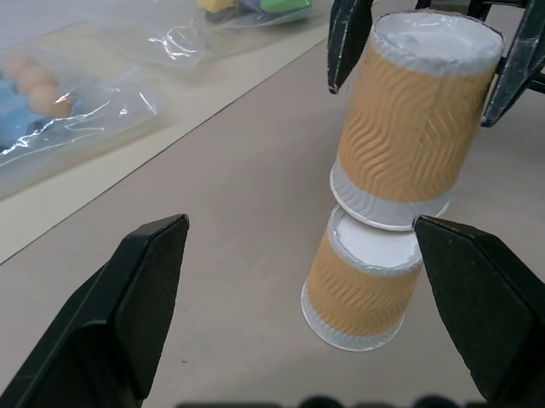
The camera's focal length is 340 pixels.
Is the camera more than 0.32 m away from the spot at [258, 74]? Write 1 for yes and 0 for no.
1
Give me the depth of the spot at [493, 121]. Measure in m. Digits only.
0.123
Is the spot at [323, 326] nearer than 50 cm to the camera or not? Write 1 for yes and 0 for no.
1
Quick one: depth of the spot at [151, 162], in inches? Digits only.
13.2
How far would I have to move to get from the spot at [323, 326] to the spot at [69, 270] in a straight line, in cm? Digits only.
19.5
